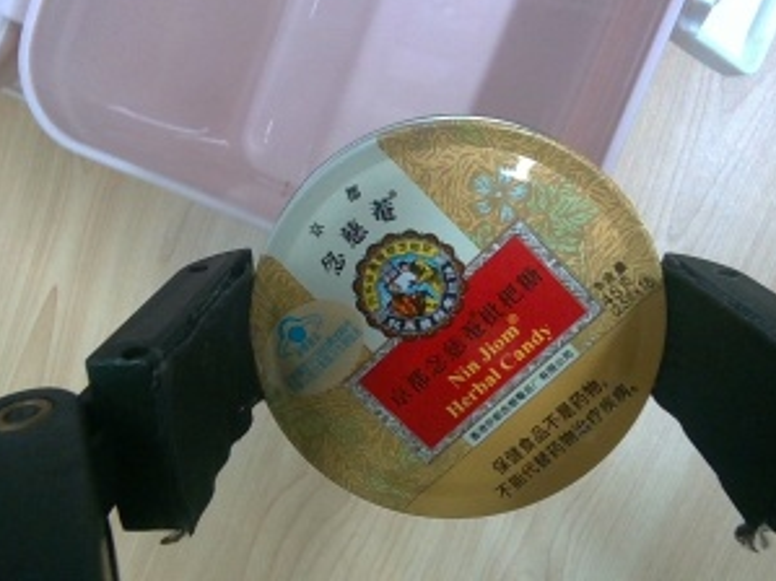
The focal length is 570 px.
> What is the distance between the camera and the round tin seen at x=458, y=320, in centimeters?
Maybe 9 cm.
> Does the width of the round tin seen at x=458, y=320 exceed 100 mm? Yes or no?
no
